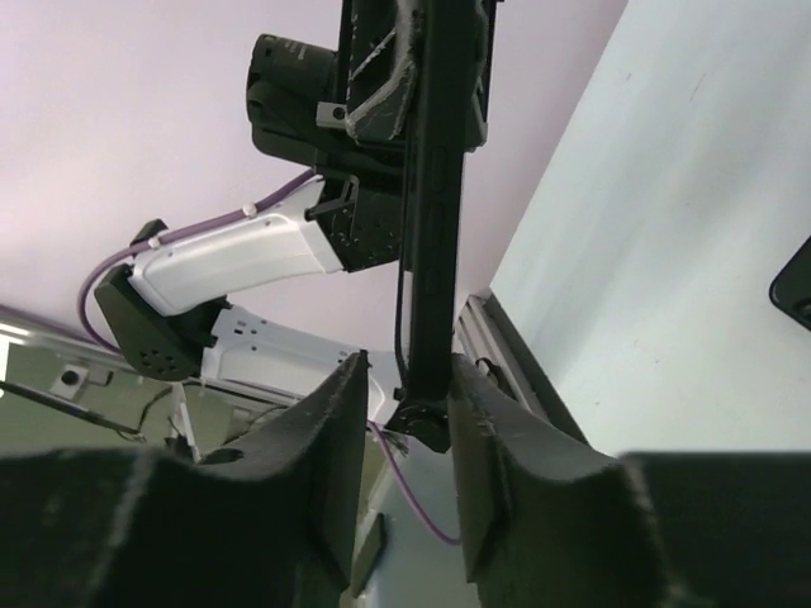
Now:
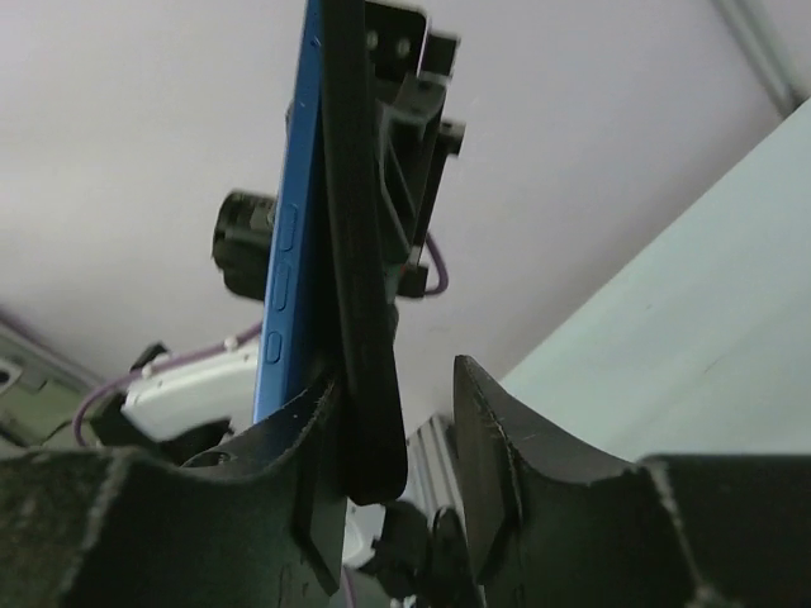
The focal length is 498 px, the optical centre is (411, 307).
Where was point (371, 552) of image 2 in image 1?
[395, 404]
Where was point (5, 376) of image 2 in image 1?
[75, 376]
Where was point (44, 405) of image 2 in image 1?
[118, 395]
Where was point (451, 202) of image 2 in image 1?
hidden
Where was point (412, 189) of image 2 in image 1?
moved
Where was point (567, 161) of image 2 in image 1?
out of view
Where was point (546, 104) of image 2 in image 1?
out of view
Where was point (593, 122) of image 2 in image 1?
out of view
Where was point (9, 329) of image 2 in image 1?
[63, 335]
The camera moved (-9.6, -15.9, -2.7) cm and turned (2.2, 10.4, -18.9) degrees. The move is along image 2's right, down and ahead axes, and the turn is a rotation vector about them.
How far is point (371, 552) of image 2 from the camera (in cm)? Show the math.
In image 1: (395, 404)
Lens distortion: small
Without the rotation = (395, 404) rotated by (-2.2, -10.4, 18.9) degrees = (269, 401)
Shift in y = 401 - 552 = -151 px
Pixels from centre = 401 - 307 = 94 px
Depth = (focal length · move down - pixels from centre · move ahead) / shift = (498 · (-15.9) - 94 · (-2.7)) / (-151) = (-7918.2 - (-253.8)) / (-151) = -7664.4 / (-151) = 50.8 cm
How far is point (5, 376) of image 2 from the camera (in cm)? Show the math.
In image 1: (75, 376)
Lens distortion: small
Without the rotation = (75, 376) rotated by (-2.2, -10.4, 18.9) degrees = (-85, 260)
Shift in y = 260 - 376 = -116 px
Pixels from centre = 260 - 307 = -47 px
Depth = (focal length · move down - pixels from centre · move ahead) / shift = (498 · (-15.9) - (-47) · (-2.7)) / (-116) = (-7918.2 - 126.9) / (-116) = -8045.1 / (-116) = 69.4 cm
